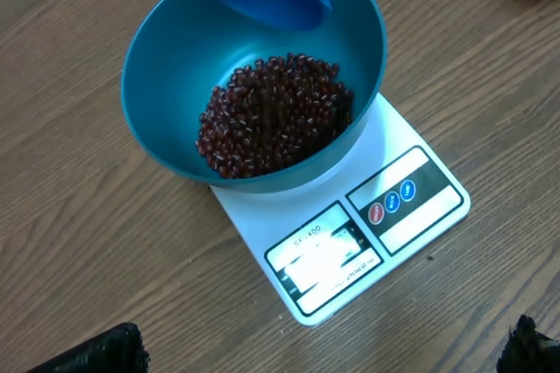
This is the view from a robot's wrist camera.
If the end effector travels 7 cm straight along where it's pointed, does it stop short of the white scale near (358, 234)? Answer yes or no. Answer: yes
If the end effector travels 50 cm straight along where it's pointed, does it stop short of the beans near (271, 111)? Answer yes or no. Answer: no
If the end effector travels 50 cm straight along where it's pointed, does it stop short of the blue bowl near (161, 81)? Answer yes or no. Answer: no
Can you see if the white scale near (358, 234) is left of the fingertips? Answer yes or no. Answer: no
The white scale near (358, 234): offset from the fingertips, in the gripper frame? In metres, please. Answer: right: 0.020; down: 0.062; forward: 0.167
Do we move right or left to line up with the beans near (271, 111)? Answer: left
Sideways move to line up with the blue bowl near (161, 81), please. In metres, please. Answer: left: 0.118
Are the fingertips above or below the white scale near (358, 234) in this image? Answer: below
